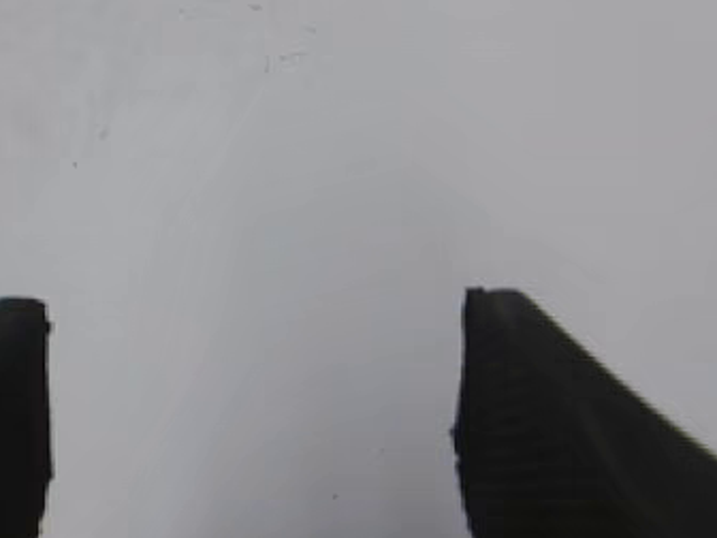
The surface at (235, 489) and the surface at (434, 124): how much farther off is the second one? Answer in centimeters.
Answer: 8.5
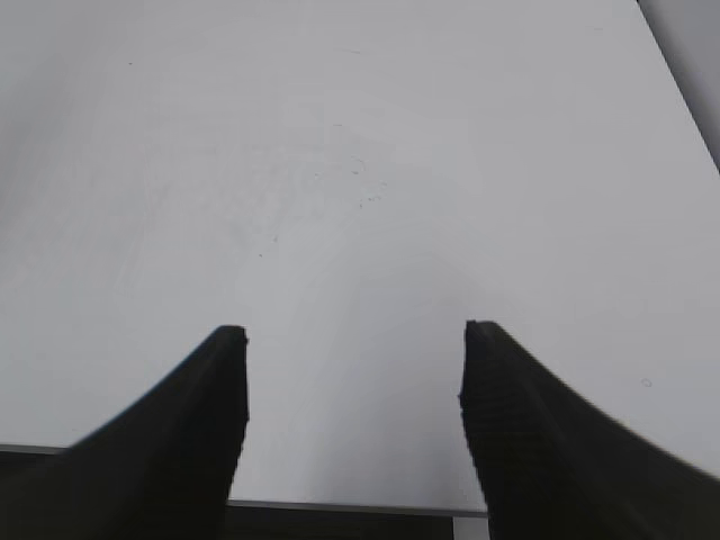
The surface at (318, 504) and the surface at (295, 102): how much farther off is the second one? Answer in centimeters.
Answer: 21.2
